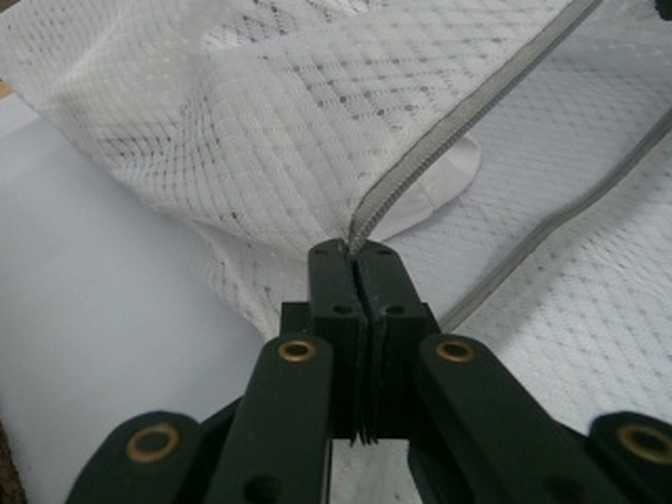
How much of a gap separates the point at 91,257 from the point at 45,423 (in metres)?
0.081

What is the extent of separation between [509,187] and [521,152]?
0.023 m

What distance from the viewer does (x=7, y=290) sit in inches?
8.35

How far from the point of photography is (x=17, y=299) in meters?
0.208

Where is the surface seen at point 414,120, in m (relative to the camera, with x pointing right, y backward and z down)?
(0.018, -0.106, -0.030)

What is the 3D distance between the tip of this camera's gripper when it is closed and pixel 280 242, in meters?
0.023

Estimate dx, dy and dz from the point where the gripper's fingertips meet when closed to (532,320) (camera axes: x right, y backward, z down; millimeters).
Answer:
(70, -56, 17)

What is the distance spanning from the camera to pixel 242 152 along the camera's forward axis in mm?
125

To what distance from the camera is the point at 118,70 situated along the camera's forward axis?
7.06 inches

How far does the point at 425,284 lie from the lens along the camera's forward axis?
7.25 inches

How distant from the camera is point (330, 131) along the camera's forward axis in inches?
4.53

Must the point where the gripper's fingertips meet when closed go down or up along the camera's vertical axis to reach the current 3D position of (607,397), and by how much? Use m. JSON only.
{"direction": "down", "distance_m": 0.039}

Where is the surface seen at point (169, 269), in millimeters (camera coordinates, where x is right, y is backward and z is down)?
(-78, -206, 8)

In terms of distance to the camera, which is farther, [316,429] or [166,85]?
[166,85]

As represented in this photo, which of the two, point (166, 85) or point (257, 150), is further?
point (166, 85)

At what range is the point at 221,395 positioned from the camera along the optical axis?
0.167 metres

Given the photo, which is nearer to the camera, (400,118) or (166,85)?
(400,118)

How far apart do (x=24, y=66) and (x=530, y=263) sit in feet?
0.893

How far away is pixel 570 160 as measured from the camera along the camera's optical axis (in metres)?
0.212

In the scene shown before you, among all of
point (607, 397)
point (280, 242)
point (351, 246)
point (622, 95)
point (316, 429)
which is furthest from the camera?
point (622, 95)

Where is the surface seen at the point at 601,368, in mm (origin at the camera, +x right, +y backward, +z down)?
(88, -158, 39)

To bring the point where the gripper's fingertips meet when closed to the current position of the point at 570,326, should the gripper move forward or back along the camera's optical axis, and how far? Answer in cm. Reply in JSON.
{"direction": "forward", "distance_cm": 5.3}

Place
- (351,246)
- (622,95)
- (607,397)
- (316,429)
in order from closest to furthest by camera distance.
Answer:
1. (316,429)
2. (351,246)
3. (607,397)
4. (622,95)

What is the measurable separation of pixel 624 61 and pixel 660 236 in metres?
0.113

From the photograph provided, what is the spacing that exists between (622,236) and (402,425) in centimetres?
15.0

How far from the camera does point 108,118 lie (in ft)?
0.603

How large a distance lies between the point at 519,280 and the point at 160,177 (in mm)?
141
